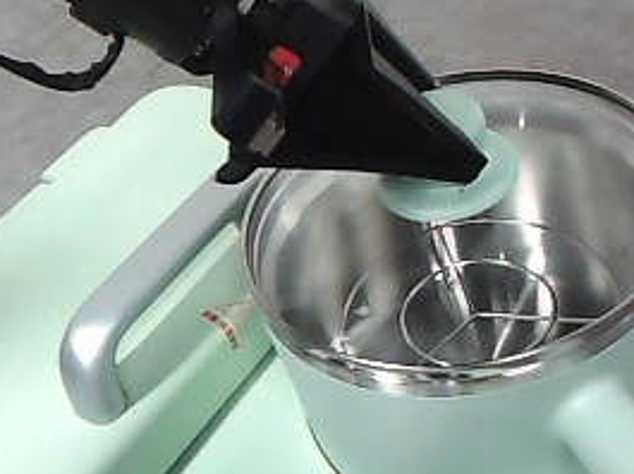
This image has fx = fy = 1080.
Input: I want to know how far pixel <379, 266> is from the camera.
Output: Roughly 41.4 centimeters.
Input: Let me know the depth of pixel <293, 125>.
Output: Roughly 34.4 centimeters.
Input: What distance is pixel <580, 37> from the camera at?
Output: Roughly 67.9 centimeters.
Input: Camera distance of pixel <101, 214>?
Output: Roughly 52.4 centimeters.
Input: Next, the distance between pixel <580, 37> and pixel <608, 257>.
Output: Roughly 32.2 centimeters.
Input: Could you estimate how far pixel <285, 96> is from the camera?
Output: Roughly 33.1 centimeters.
